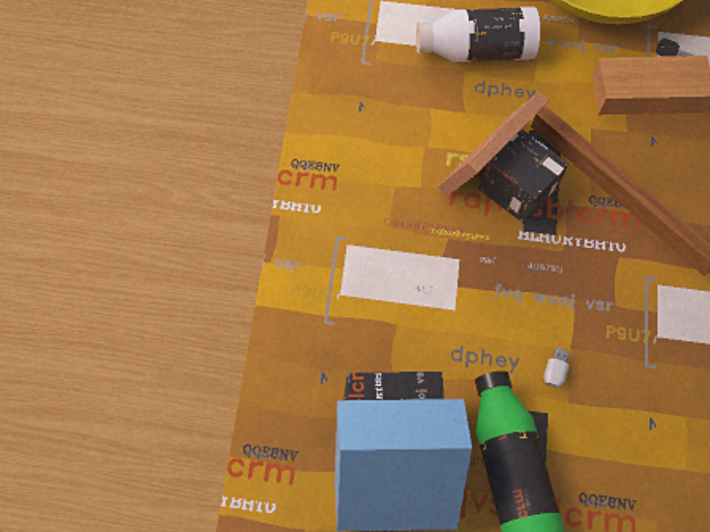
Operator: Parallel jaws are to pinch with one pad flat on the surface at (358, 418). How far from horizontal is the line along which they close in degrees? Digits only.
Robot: 67
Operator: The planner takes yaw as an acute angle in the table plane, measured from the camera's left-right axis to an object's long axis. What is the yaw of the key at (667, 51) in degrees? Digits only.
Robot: 24
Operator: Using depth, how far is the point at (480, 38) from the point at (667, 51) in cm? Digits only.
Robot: 20.3
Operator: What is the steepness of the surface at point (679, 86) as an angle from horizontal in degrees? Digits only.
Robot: 0
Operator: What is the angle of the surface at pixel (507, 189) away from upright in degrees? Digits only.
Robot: 1
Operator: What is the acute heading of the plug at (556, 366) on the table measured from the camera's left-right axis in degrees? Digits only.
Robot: 71
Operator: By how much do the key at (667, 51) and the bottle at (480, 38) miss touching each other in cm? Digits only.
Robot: 12.9
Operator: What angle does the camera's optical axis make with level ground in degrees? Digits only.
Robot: 65
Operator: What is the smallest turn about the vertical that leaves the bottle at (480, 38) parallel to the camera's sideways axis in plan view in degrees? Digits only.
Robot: 4
